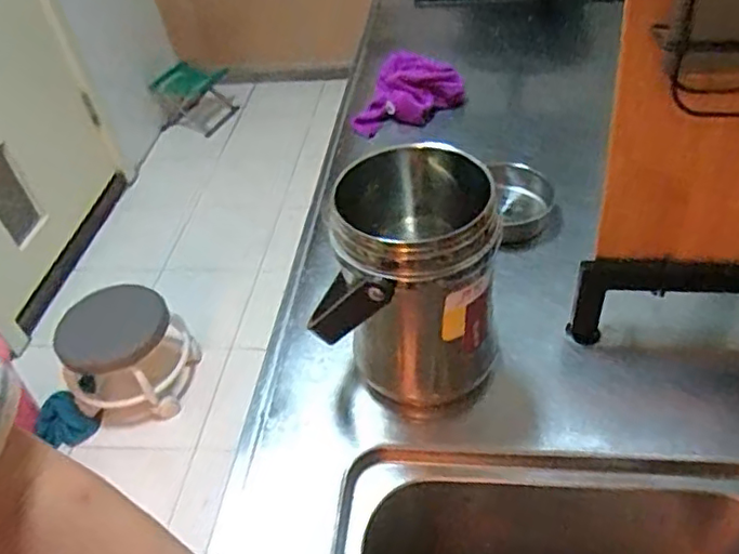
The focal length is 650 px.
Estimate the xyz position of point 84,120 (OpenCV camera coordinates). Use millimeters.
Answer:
(-992, -547, 2348)

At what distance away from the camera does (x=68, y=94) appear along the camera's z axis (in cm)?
230.4

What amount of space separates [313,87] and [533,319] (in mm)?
2398

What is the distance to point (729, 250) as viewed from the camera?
2.006 ft

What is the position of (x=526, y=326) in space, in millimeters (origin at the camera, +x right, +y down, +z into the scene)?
(160, 50, 658)

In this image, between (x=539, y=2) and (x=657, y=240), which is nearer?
(x=657, y=240)

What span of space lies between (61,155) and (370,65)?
1.573 meters

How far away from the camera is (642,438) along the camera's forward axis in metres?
0.558

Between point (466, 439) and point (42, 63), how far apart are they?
7.200 feet

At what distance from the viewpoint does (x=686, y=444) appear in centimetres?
54.8

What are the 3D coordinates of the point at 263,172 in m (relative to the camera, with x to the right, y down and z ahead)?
(-0.423, -0.419, 2.648)

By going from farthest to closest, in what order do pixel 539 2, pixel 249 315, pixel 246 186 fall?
1. pixel 246 186
2. pixel 249 315
3. pixel 539 2

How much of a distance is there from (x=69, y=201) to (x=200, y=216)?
1.476ft

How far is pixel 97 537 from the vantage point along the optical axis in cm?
36.1

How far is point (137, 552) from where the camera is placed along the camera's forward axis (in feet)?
1.197

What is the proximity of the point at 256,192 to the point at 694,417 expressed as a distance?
2.174m

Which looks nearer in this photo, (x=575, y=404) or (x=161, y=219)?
(x=575, y=404)

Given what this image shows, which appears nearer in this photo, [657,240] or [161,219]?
[657,240]

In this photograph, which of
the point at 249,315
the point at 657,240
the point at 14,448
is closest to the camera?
the point at 14,448

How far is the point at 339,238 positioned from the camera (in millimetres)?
495

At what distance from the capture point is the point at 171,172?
271.7 centimetres

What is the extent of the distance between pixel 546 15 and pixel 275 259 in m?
1.245

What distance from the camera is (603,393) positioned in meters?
0.595
